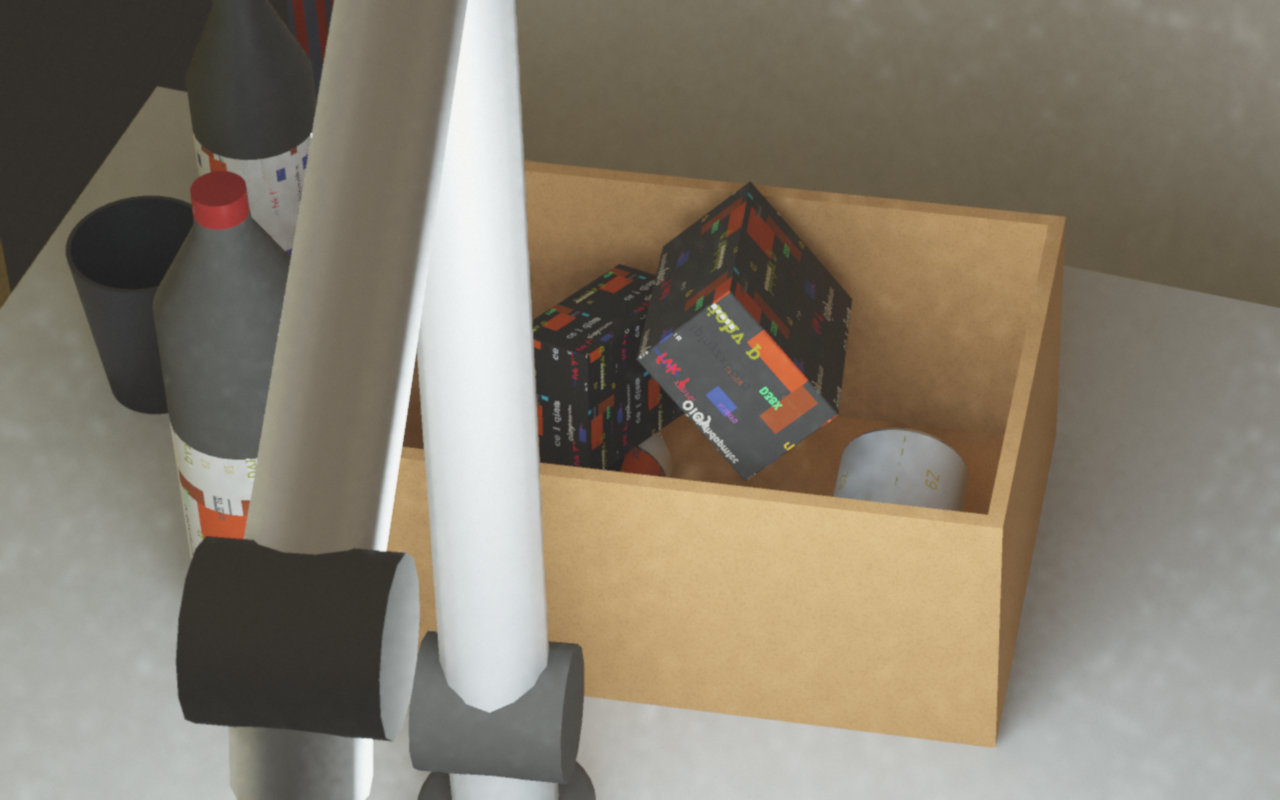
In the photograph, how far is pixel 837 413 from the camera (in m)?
2.216

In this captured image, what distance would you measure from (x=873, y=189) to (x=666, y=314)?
2.687 ft

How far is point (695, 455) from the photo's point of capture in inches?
96.46

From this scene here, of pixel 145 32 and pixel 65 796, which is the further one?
pixel 145 32

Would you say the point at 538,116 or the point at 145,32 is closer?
the point at 538,116

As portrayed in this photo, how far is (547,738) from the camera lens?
211.9 cm

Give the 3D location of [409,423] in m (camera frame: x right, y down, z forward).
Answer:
(-0.136, 0.014, 2.413)

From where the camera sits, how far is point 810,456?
244.6cm

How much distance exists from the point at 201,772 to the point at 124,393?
0.310 m

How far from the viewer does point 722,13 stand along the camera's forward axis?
9.762 feet

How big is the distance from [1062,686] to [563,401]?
32.4 centimetres

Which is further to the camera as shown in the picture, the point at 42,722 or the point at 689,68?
the point at 689,68

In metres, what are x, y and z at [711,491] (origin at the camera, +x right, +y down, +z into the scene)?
(0.038, 0.049, 2.184)

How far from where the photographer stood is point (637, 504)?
2.199m

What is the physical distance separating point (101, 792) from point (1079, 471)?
609 mm

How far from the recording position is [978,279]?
7.794 feet

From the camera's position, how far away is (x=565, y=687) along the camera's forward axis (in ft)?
6.957
